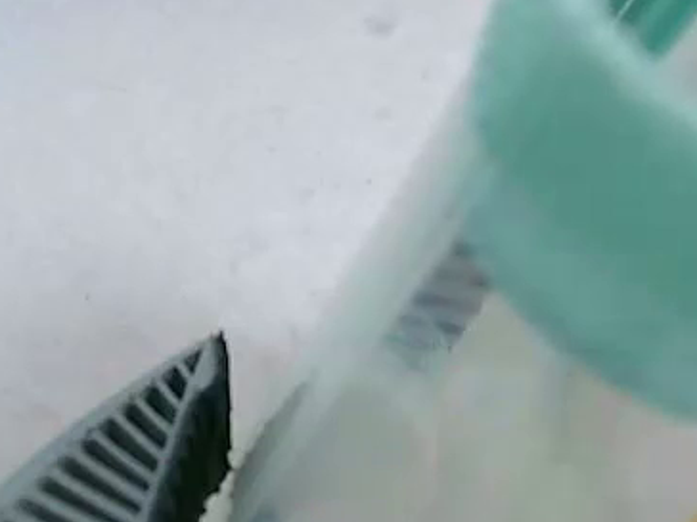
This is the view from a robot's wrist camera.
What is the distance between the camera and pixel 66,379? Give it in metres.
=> Pixel 66,379 lies at roughly 0.26 m from the camera.
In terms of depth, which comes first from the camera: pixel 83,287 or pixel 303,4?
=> Of pixel 83,287 and pixel 303,4, the one in front from the camera's view is pixel 83,287.
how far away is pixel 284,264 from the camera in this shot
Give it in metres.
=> The camera is separated from pixel 284,264 by 0.30 m.
